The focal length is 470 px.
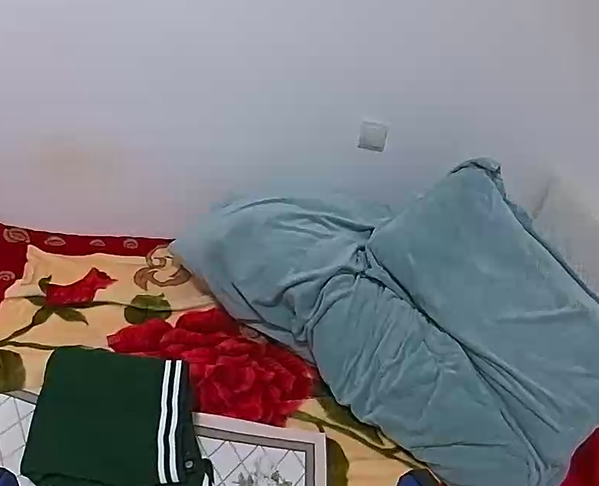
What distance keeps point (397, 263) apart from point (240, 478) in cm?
53.9

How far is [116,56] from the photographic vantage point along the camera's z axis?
3.436ft

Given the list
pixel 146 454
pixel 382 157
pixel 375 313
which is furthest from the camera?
pixel 382 157

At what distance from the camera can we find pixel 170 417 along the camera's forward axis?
73.8 centimetres

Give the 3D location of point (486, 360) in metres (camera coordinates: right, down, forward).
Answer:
(0.382, 0.212, 0.851)

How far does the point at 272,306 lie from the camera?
0.97m

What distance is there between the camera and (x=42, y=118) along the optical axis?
1.08m

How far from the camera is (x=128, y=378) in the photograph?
0.79 m

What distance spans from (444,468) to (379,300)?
1.191 feet

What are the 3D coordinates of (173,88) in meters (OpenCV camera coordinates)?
(-0.303, -0.409, 1.121)

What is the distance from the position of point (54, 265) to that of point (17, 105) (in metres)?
0.47

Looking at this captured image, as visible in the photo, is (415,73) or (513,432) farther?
(415,73)

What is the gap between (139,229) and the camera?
1.31 meters

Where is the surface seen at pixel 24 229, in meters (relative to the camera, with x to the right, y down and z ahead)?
(-0.819, -0.071, 1.227)

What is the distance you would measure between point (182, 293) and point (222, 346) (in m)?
0.21

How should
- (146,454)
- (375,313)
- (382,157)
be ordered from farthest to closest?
(382,157) > (375,313) > (146,454)

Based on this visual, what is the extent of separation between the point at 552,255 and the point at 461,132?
1.570 ft

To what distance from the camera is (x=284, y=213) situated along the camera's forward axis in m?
1.02

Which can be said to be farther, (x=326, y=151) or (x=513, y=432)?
(x=326, y=151)

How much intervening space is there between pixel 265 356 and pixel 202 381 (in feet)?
0.51

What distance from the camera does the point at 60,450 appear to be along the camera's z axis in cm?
64.5

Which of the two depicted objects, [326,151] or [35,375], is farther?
[326,151]

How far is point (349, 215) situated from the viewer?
1.07m
